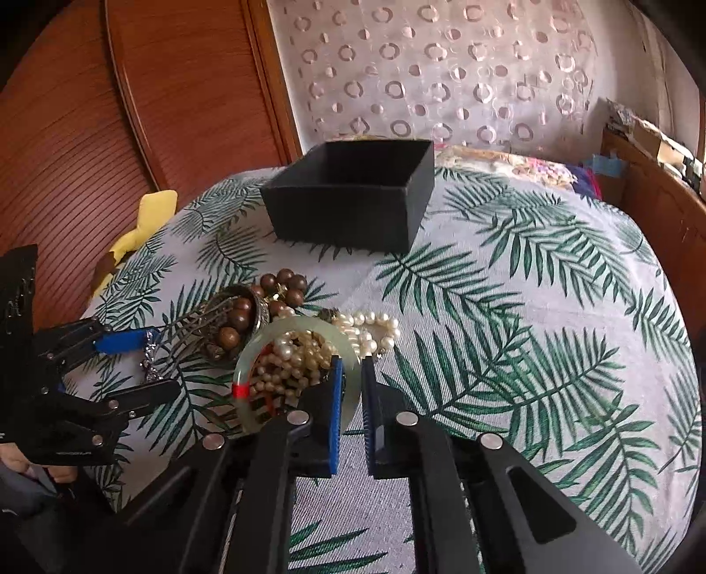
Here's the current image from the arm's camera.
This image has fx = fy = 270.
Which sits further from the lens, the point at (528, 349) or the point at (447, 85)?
point at (447, 85)

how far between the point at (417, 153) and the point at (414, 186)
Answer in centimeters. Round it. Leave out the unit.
9

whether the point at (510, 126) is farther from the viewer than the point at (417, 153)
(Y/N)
Y

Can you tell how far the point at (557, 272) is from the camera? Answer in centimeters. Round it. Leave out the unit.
17

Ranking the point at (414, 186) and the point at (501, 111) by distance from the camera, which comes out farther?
point at (501, 111)

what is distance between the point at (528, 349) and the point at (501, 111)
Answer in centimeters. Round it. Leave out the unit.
202

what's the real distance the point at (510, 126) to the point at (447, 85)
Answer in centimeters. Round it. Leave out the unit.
53

